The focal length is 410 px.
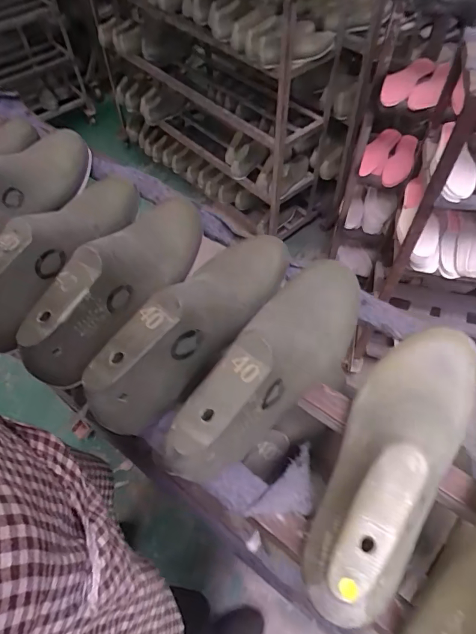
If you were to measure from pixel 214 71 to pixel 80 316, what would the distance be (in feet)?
6.263

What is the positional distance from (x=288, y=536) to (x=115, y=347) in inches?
8.09

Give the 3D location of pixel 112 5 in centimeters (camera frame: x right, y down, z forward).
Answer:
(-61.4, -151.9, 199.4)

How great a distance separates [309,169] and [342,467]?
158.6 cm

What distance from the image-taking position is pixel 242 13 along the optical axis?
128.1 cm

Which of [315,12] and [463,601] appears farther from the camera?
[315,12]

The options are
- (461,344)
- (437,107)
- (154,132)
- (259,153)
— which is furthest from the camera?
(154,132)

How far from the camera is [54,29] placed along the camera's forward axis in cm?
217.9

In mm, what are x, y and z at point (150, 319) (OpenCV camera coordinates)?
(-73, 2, 341)

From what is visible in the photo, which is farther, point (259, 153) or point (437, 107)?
point (259, 153)

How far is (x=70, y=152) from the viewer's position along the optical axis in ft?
1.889

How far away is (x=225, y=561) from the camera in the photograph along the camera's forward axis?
125.0 centimetres

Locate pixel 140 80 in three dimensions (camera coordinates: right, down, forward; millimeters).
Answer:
(-493, -1202, 2078)

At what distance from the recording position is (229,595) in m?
1.199

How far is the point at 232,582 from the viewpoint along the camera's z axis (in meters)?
1.217

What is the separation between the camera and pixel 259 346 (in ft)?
1.044

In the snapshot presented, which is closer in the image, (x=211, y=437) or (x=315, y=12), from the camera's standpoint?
(x=211, y=437)

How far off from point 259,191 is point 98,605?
59.84 inches

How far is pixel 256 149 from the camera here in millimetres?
1646

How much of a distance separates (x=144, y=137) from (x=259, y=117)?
0.752 meters

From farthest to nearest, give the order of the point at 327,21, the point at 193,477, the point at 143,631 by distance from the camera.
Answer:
the point at 327,21 → the point at 143,631 → the point at 193,477

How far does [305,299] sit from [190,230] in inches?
7.10

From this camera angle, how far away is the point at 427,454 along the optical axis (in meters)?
0.265
